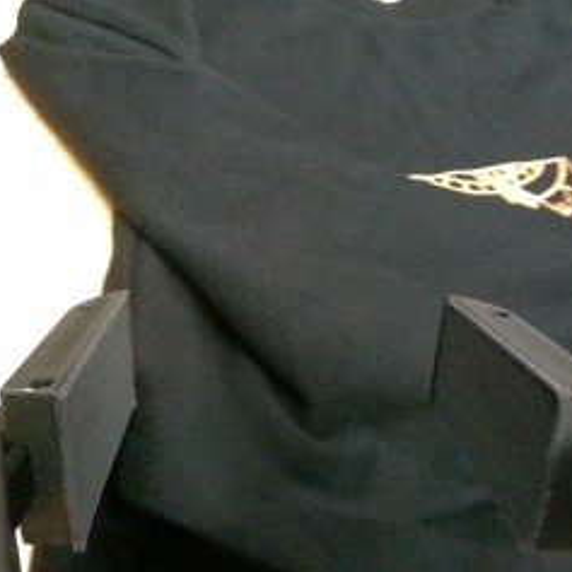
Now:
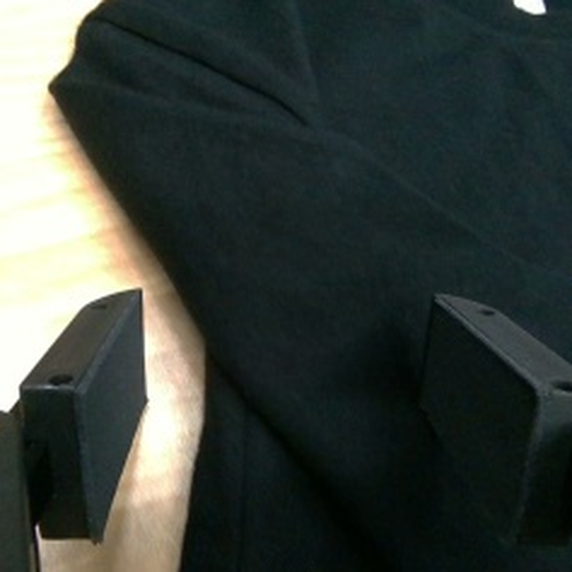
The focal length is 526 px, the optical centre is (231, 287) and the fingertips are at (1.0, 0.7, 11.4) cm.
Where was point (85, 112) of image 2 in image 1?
[22, 63]
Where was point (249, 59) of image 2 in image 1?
[146, 25]
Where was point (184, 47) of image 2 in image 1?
[97, 18]
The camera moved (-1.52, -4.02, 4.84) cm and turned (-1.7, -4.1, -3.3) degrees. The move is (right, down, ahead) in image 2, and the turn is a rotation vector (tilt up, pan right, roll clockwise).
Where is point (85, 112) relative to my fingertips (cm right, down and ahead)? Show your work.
Match in image 1: (22, 63)
Lens distortion: small
With the camera's turn undone = (22, 63) rotated by (1.7, 4.1, 3.3) degrees = (75, 40)
Disparity in y = 40 - 112 = -72 px
Pixels from centre = 40 - 287 = -247 px
Depth = (focal length * move down - pixels from centre * move ahead) / disparity = (526 * (-4.02) - (-247) * 4.84) / (-72) = (-2114.52 - (-1195.48)) / (-72) = -919.04 / (-72) = 12.8 cm
Right of the camera = (x - centre x) * depth / focal length = (85 - 231) * 12.8 / 526 = -3.6 cm
Down from the camera = (y - centre y) * depth / focal length = (112 - 287) * 12.8 / 526 = -4.3 cm
From the fingertips = (right, down, depth) - fingertips = (-3.6, -4.3, 12.8) - (1.0, 0.7, 11.4) = (-4.6, -5.0, 1.4) cm
Between the fingers? no
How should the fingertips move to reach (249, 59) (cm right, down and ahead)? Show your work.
Match in image 1: (146, 25)
Lens distortion: small
With the camera's turn undone = (146, 25) rotated by (1.7, 4.1, 3.3) degrees = (199, 4)
Disparity in y = 4 - 59 = -55 px
Pixels from centre = 4 - 287 = -283 px
Depth = (focal length * move down - pixels from centre * move ahead) / disparity = (526 * (-4.02) - (-283) * 4.84) / (-55) = (-2114.52 - (-1369.72)) / (-55) = -744.8 / (-55) = 13.5 cm
Right of the camera = (x - centre x) * depth / focal length = (249 - 231) * 13.5 / 526 = 0.5 cm
Down from the camera = (y - centre y) * depth / focal length = (59 - 287) * 13.5 / 526 = -5.9 cm
From the fingertips = (right, down, depth) - fingertips = (0.5, -5.9, 13.5) - (1.0, 0.7, 11.4) = (-0.5, -6.6, 2.1) cm
Between the fingers? no
